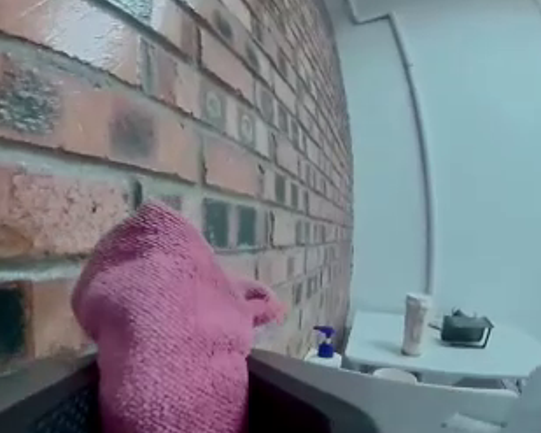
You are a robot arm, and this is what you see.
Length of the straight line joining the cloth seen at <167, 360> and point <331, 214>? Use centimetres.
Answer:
81.7 cm
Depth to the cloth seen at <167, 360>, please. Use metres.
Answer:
0.056 m
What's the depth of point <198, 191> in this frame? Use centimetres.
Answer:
22.9 cm
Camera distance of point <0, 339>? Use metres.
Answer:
0.075 m
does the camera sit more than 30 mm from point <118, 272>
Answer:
Yes
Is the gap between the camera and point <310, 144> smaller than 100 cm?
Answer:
Yes
